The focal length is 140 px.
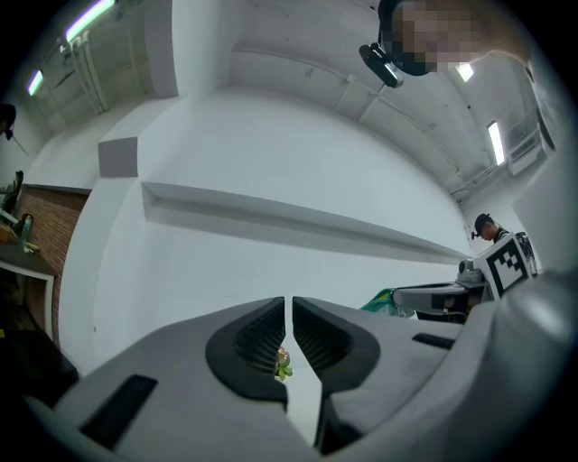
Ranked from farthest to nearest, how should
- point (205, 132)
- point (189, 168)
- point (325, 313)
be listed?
point (205, 132)
point (189, 168)
point (325, 313)

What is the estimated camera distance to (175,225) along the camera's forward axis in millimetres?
601

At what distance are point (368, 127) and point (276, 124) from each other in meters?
1.550

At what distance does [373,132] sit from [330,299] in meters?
2.209

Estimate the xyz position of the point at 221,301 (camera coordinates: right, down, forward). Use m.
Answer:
(-0.297, 0.322, 0.541)

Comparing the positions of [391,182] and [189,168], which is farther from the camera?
[391,182]

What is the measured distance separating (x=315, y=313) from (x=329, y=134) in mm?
1362

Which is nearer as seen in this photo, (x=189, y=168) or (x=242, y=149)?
(x=189, y=168)

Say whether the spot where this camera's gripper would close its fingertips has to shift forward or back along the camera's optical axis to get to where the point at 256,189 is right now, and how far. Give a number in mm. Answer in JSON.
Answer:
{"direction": "forward", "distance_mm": 508}

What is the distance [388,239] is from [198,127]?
1.620 metres

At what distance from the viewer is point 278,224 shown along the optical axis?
75.2 centimetres

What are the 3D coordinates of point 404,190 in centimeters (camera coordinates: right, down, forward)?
(113.6, -39.0, 106.2)

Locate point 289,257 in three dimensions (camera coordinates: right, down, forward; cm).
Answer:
(1.0, 14.0, 69.7)

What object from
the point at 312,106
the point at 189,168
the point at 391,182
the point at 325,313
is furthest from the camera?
the point at 312,106

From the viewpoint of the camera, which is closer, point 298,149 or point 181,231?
point 181,231

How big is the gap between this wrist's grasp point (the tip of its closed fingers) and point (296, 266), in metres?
0.596

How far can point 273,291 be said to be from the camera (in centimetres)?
61.7

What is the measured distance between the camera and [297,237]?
0.750m

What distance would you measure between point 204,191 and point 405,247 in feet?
4.984

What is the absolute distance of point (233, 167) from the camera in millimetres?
635

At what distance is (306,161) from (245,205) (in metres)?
0.471

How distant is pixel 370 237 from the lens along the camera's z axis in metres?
0.896

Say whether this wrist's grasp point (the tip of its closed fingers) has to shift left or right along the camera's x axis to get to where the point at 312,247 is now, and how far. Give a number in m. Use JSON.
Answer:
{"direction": "right", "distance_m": 0.135}

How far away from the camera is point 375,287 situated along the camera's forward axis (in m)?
0.764

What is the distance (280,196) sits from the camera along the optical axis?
63.7 cm

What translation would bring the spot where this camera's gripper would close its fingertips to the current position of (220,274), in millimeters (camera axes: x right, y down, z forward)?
(-318, 152, 473)

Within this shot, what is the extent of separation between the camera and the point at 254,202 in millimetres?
642
